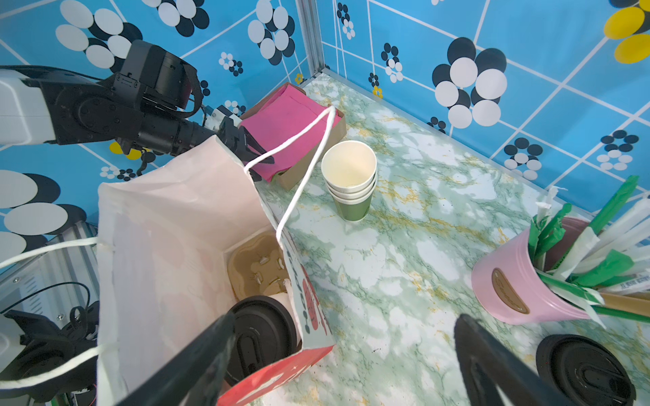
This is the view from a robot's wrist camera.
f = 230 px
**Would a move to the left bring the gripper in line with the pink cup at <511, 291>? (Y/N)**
N

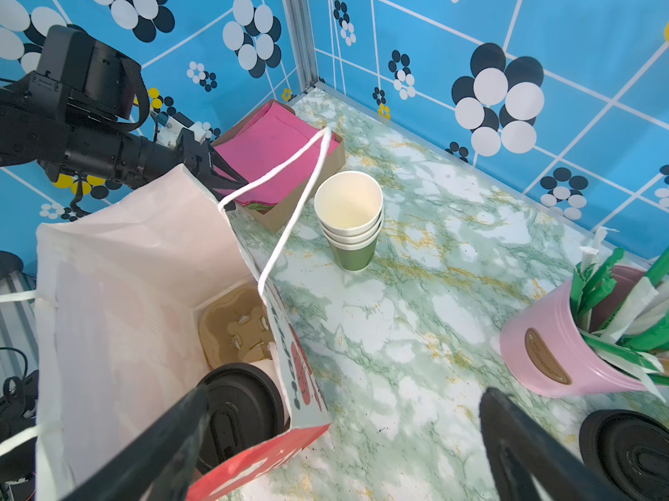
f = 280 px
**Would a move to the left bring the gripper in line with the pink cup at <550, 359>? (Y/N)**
N

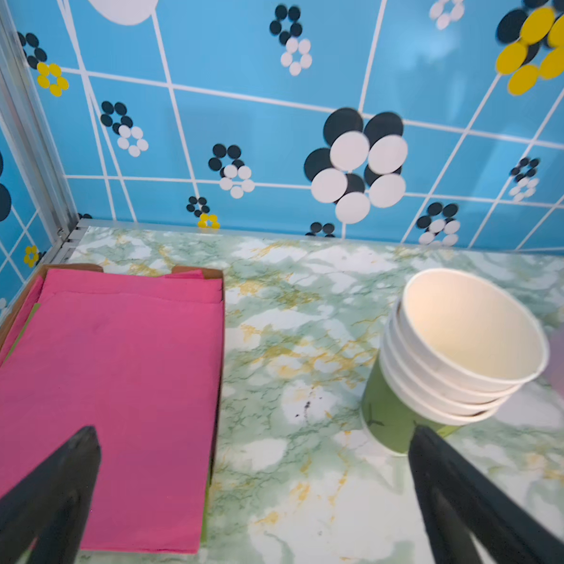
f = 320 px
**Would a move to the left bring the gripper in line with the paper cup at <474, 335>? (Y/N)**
N

